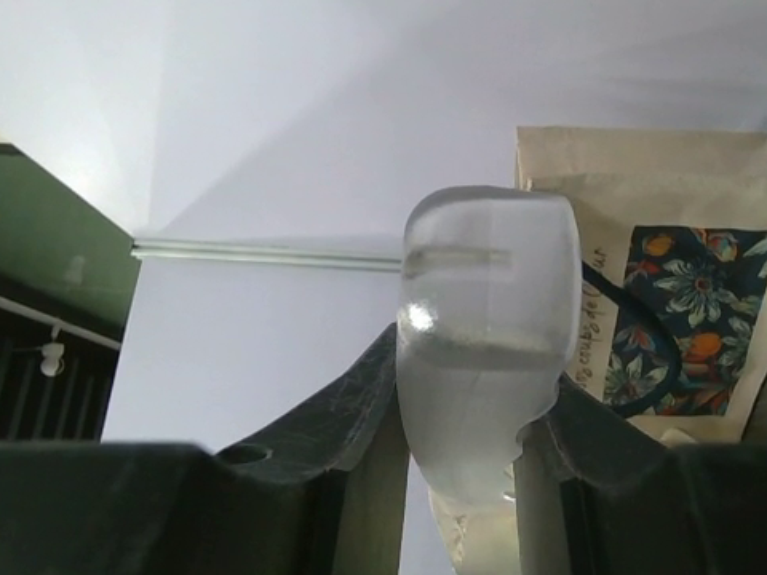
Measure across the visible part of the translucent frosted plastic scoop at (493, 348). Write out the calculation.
Real span ≈ 2.6 cm
Edges: (398, 341), (571, 355)
Span in pixels = sqrt((571 - 398)^2 + (355 - 341)^2) = 174 px
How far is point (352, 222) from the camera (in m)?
1.050
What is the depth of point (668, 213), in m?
0.551
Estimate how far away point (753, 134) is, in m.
0.622
